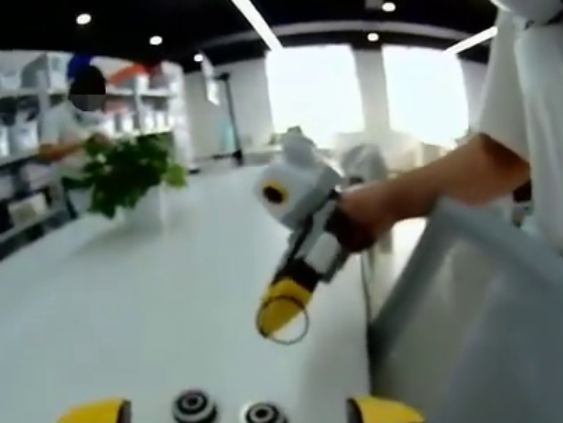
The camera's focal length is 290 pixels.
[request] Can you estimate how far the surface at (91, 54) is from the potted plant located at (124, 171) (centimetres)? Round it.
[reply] 349 cm.
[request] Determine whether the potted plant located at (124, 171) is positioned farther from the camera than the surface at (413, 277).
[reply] Yes.
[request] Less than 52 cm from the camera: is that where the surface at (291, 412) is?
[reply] Yes.
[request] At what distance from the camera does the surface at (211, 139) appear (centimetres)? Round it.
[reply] 520 cm.
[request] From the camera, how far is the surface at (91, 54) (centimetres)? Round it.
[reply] 286 cm.
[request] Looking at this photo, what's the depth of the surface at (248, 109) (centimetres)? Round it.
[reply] 529 cm.
